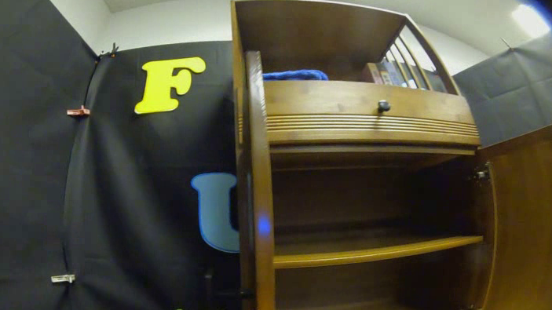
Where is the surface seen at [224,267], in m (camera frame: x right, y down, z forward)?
(-0.170, 0.442, 0.779)

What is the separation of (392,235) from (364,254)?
0.786 feet

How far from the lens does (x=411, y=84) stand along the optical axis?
2.552ft

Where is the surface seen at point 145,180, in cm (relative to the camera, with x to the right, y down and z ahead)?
(-45.7, 9.2, 79.6)

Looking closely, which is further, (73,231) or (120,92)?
(120,92)

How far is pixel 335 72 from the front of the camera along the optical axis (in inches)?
37.10

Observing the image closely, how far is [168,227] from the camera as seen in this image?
773mm

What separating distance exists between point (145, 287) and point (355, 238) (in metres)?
0.737

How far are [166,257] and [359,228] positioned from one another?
65.4cm

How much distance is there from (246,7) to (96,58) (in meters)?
0.776

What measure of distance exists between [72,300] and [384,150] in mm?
1075

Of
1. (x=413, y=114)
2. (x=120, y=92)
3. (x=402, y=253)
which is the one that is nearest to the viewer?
(x=402, y=253)

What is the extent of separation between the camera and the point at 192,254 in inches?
30.20

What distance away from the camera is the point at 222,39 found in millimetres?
1239

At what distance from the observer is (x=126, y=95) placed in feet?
2.888

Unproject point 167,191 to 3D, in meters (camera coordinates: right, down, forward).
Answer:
(-0.376, 0.136, 0.806)

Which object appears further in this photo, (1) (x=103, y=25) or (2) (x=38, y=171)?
(1) (x=103, y=25)

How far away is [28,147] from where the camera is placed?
1.588 feet

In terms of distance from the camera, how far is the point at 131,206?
2.475 ft

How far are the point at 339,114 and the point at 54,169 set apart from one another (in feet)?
2.876

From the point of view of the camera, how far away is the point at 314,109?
1.542ft

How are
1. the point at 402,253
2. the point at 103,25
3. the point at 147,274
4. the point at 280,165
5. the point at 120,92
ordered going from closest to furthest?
the point at 402,253 → the point at 280,165 → the point at 147,274 → the point at 120,92 → the point at 103,25
